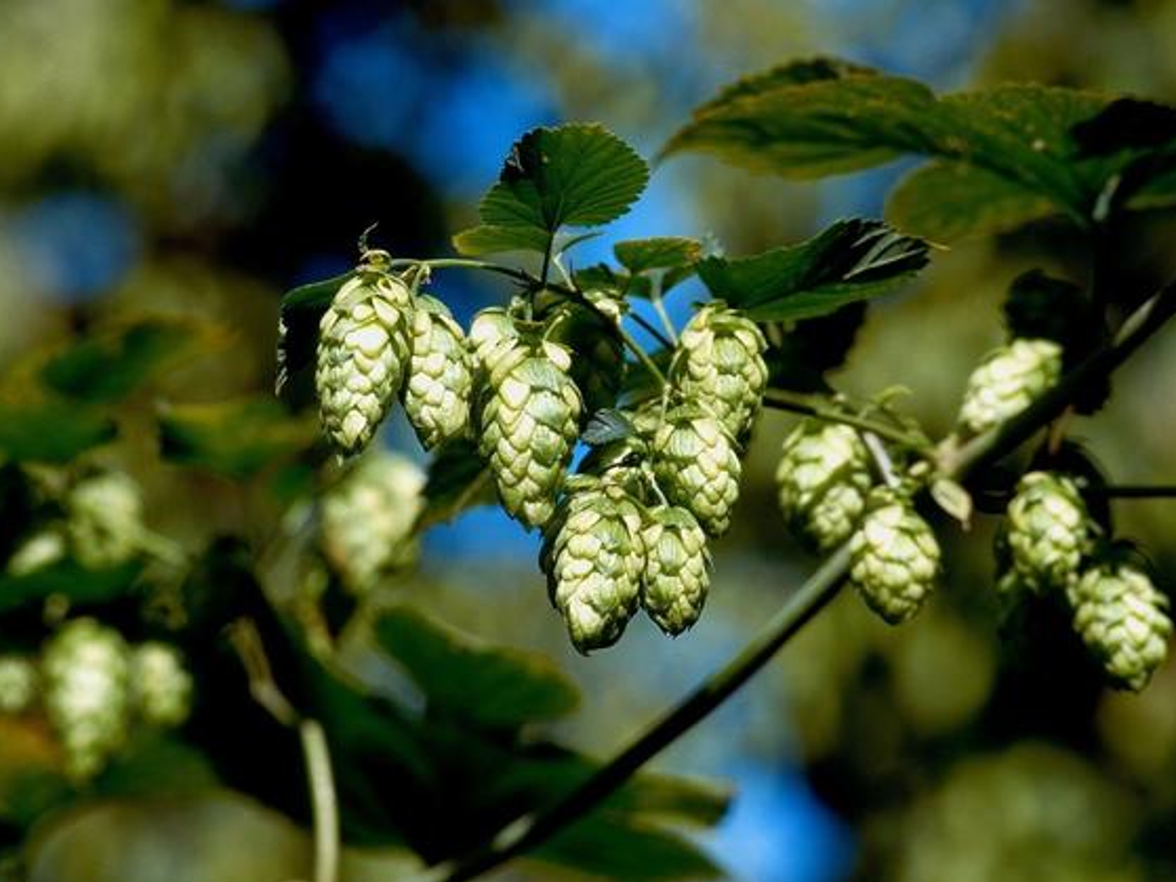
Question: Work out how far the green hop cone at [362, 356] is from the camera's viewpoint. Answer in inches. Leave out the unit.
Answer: 18.8

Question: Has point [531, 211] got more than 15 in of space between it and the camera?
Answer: yes

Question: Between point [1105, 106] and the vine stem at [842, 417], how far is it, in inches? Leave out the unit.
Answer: 4.1

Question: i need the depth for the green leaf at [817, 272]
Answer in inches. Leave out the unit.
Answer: 21.1

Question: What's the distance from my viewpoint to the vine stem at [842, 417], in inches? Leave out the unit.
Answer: 22.0

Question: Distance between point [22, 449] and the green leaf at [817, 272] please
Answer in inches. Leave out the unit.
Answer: 12.7

